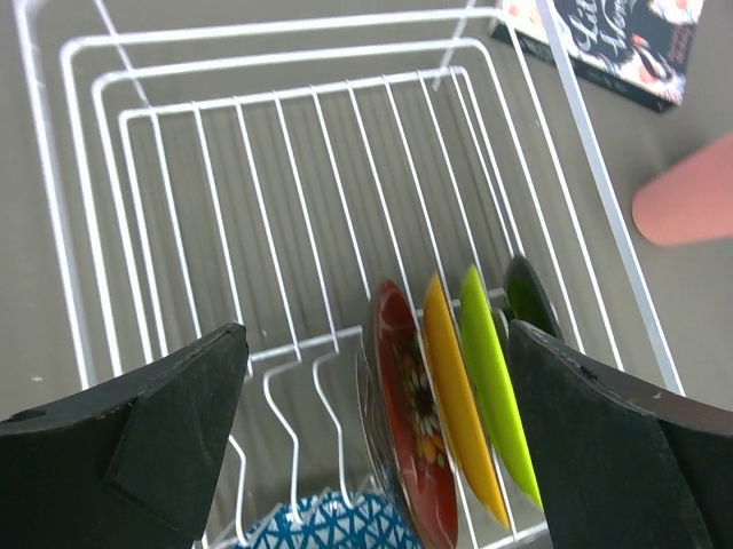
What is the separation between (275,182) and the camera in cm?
34.6

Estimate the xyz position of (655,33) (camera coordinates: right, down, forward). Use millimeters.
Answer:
(277, -237, 433)

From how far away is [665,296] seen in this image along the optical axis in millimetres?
407

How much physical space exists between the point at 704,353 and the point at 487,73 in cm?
32.5

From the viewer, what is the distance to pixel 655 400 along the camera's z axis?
8.1 centimetres

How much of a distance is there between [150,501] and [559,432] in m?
0.090

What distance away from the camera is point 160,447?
0.303ft

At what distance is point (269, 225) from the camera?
339mm

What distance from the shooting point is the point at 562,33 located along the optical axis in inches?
16.18

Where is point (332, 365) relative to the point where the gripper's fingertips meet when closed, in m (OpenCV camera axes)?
(-0.030, 0.047, 0.180)

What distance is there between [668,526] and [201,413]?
9.9 cm

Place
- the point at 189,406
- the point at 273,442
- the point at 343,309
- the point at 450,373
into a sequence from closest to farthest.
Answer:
the point at 189,406
the point at 450,373
the point at 273,442
the point at 343,309

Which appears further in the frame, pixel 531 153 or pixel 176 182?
pixel 531 153

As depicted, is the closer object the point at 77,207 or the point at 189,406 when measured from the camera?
the point at 189,406

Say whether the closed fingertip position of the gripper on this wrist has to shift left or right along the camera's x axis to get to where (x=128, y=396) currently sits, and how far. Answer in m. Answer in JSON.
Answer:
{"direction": "left", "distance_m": 0.048}

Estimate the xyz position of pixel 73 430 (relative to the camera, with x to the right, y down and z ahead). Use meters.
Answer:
(-0.045, 0.023, 0.067)

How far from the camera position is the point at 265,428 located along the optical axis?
0.312 meters

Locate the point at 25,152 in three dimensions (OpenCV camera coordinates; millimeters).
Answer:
(-244, -86, 312)

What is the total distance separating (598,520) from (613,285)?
0.357 meters

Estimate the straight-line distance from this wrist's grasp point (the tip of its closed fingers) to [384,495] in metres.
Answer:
0.182

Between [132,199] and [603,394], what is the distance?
33.0 centimetres

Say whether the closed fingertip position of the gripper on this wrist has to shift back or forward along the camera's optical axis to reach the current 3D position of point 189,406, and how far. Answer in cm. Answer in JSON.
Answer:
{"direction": "back", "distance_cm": 4.4}

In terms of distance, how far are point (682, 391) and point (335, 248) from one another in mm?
324

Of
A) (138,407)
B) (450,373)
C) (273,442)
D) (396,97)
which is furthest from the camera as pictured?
(396,97)

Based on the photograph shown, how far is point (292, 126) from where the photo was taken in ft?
1.175

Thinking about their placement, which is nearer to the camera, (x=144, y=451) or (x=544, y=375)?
(x=144, y=451)

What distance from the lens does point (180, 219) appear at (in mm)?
326
